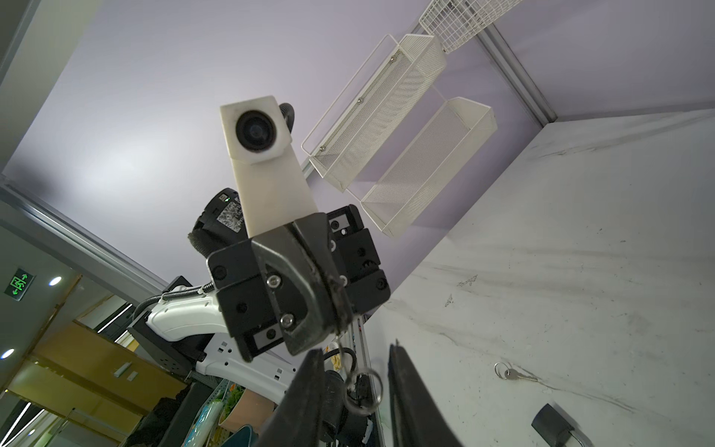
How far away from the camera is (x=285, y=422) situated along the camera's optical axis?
6.3cm

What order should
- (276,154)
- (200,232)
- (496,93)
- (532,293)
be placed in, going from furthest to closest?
1. (496,93)
2. (532,293)
3. (200,232)
4. (276,154)

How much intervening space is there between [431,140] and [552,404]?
0.513m

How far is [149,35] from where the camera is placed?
1.809 ft

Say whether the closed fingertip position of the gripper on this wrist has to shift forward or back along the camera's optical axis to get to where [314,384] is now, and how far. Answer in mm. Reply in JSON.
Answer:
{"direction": "back", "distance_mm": 19}

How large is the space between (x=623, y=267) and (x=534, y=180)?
0.262 m

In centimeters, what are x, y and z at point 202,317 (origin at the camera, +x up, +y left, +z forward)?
(-12.7, 20.2, 33.7)

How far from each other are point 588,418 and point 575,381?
3.5 centimetres

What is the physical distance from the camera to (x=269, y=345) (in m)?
0.152

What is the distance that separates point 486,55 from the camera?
62.6 centimetres

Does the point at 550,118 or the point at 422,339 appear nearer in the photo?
the point at 422,339

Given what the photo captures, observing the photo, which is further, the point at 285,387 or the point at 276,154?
the point at 285,387

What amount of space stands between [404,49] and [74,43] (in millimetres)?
728

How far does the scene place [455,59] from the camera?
62.1 cm

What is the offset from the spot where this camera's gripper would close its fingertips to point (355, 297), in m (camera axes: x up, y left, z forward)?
(0.001, -0.002, 0.069)

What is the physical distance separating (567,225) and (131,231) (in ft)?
3.176

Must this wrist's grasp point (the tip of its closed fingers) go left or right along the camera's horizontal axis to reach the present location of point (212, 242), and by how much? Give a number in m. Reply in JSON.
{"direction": "left", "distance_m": 0.122}

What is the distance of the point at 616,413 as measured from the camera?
10.19 inches

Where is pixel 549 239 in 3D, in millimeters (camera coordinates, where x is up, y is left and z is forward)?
(-38, -343, 436)

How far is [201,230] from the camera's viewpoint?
8.51 inches

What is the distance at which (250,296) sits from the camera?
0.479 feet

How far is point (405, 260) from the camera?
0.738m

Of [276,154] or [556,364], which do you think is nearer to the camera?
[276,154]

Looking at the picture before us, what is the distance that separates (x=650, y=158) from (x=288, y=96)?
679 millimetres

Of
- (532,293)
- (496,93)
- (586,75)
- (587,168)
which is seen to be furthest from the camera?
(496,93)

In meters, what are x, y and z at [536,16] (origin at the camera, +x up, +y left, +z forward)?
(0.371, -0.364, 0.498)

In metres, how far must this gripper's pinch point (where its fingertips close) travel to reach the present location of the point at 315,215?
0.074
